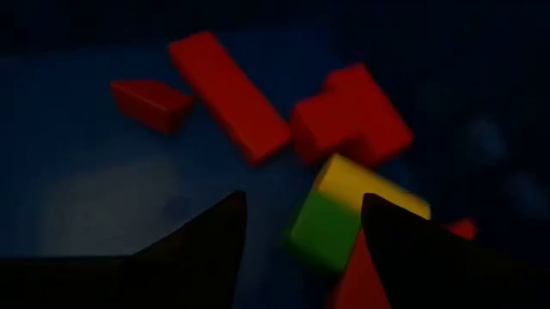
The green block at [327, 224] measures 2.8 centimetres across.
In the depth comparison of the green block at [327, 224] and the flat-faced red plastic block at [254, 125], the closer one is the green block.
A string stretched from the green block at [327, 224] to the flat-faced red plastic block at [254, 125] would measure 6.8 centimetres.
